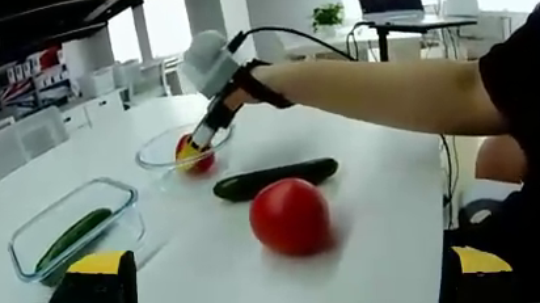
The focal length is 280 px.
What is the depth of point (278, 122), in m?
0.61
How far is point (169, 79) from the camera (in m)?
2.77
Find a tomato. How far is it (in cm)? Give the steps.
Location: (287, 213)
Endpoints: (250, 217), (328, 217)
Apparent size = 328 - 250 = 78 px
Real size: about 7.0 cm
Distance = focal length * real size / apparent size = 280 * 7.0 / 78 = 25.1 cm
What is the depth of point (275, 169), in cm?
35.9
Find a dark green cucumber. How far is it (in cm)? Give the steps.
Location: (241, 186)
Endpoints: (215, 193), (337, 168)
Apparent size = sqrt((337 - 215)^2 + (193 - 168)^2) = 125 px
Real size: about 16.4 cm
Distance = focal length * real size / apparent size = 280 * 16.4 / 125 = 36.7 cm
